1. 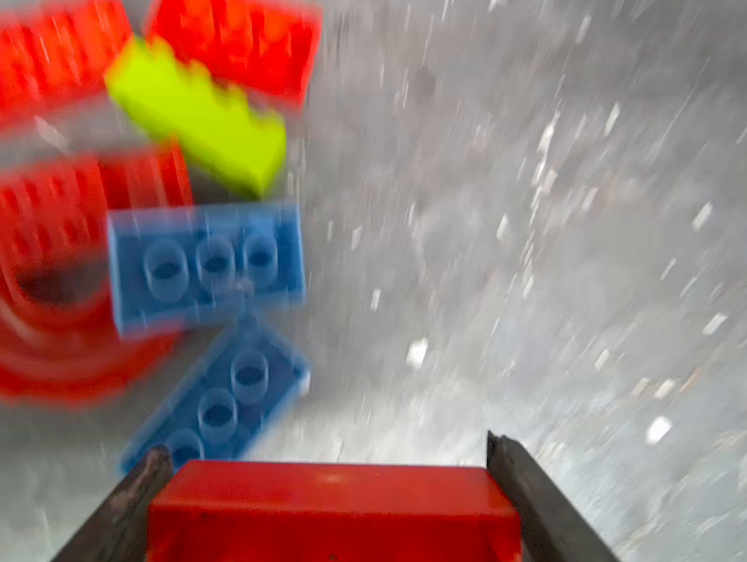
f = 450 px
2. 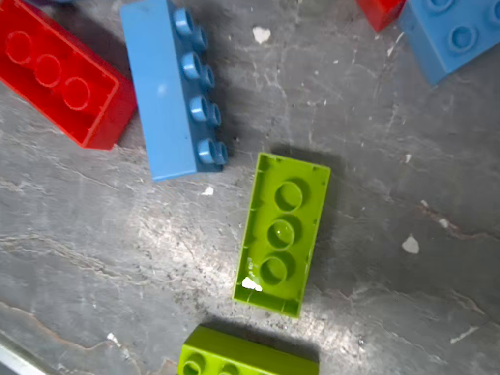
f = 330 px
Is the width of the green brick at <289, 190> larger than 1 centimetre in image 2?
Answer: Yes.
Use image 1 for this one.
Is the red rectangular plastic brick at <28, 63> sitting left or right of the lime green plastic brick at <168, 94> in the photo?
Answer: Left.
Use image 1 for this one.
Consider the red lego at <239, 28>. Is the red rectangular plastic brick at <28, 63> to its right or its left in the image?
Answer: Left.
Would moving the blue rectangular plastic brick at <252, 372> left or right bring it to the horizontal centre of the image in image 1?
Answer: Right.
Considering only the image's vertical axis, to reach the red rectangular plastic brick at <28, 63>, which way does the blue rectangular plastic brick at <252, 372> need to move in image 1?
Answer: Up.
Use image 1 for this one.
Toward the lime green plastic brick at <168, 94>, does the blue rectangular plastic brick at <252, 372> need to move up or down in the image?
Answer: Up.
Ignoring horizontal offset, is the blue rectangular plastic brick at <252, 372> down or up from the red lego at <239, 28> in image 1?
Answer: Down.
